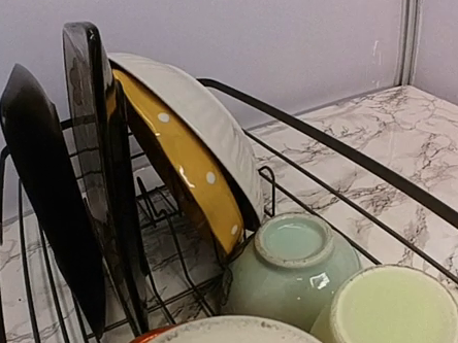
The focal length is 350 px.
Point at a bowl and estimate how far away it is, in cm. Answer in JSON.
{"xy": [199, 109], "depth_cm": 21.2}
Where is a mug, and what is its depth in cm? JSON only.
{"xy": [394, 320], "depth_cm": 12.1}
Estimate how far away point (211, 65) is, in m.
0.479
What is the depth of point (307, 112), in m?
0.575
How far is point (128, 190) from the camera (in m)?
0.191
